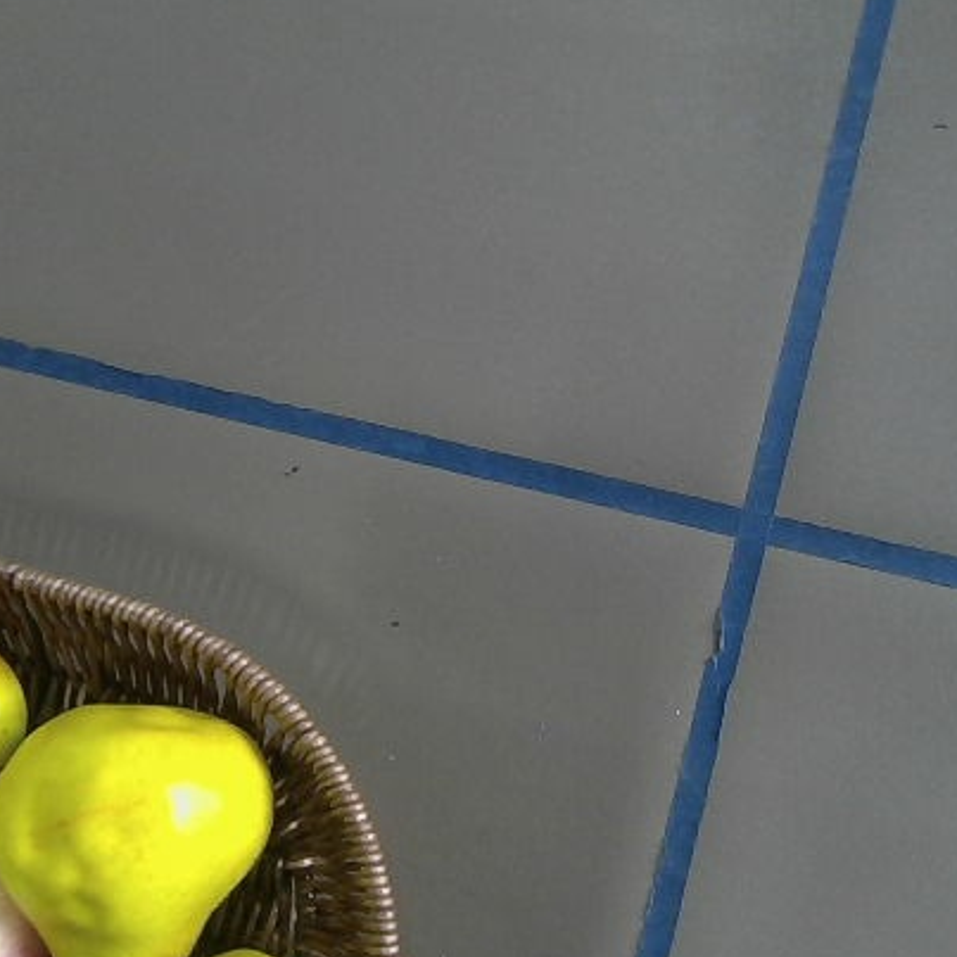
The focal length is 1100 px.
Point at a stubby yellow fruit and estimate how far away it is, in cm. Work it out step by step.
Position in the image: (129, 808)
Edge pixels: (65, 713), (201, 927)
Span in pixels = √((201 − 65)² + (927 − 713)²) = 254 px
Real span ≈ 7.3 cm
Depth = focal length × real span / span in pixels = 1100 × 7.3 / 254 = 31.6 cm
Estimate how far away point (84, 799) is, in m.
0.290
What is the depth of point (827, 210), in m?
0.370
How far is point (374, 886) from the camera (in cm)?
31.8
